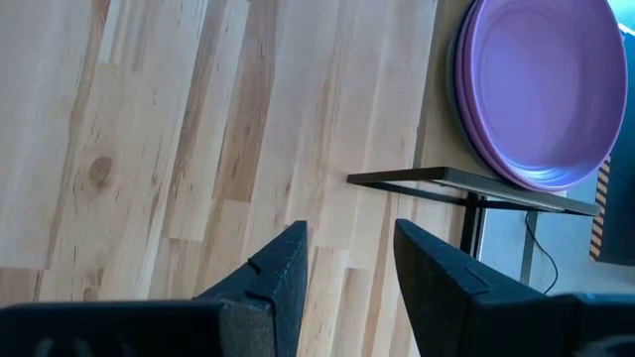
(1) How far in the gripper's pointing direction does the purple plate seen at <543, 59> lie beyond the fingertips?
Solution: 22.7 cm
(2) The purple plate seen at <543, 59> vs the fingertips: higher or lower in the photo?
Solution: higher
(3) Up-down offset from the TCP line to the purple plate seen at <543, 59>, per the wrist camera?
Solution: 5.6 cm up
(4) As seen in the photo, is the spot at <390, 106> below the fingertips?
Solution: no
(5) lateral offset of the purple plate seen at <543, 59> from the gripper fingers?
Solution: 19.7 cm to the right
